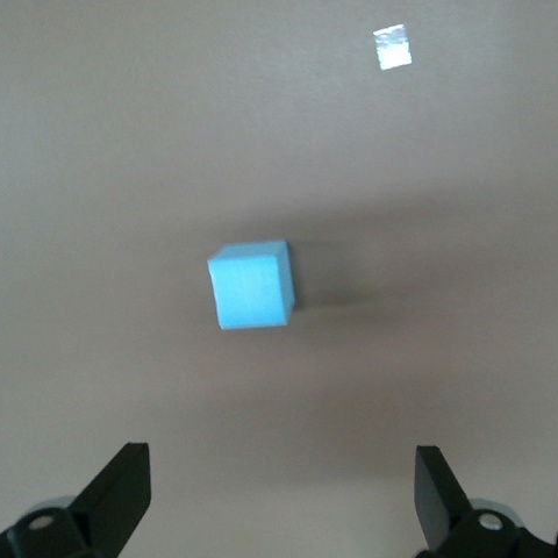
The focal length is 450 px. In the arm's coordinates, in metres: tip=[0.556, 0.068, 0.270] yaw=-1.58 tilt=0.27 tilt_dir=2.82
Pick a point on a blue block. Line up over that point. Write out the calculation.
Blue block: at (251, 273)
Going straight down, the gripper lands at: (326, 248)
Gap right in the image ≈ -0.059 m
Gap up in the image ≈ -0.005 m
Image right, in the arm's axes = (cos(yaw), sin(yaw)) = (cos(-1.58), sin(-1.58)) = (-0.009, -1.000)
Image up, in the arm's axes = (-sin(yaw), cos(yaw)) = (1.000, -0.009)
Move = gap right · image right + gap up · image up = -0.059 · (-0.009, -1.000) + (-0.005) · (1.000, -0.009) = (-0.004, 0.059) m
Goal = tip + move = (0.556, 0.068) + (-0.004, 0.059) = (0.552, 0.127) m
Distance to move = √((-0.004)² + 0.059²) = 0.059 m
Lined up already (within 0.02 m)? 0.059 ≥ 0.02, so no
